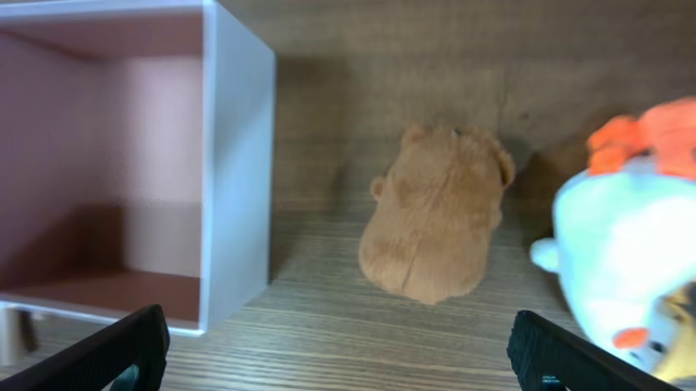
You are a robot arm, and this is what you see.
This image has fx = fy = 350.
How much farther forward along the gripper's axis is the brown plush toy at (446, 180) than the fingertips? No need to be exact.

0.10 meters

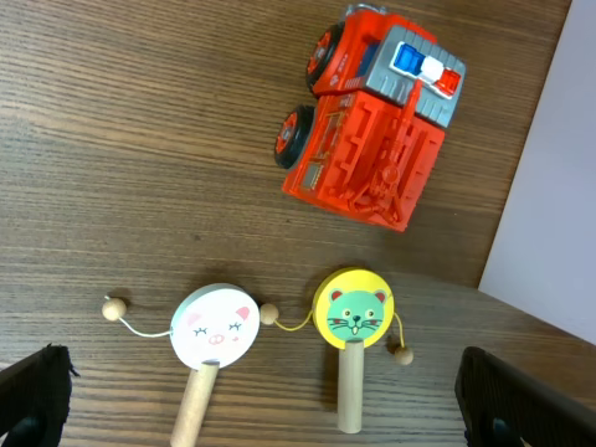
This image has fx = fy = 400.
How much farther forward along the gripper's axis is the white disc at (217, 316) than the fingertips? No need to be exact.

0.10 meters

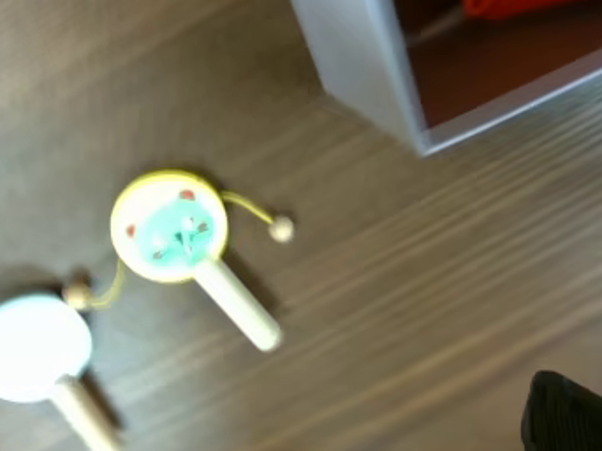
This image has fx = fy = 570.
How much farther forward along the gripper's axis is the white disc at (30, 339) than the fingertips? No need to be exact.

0.12 meters

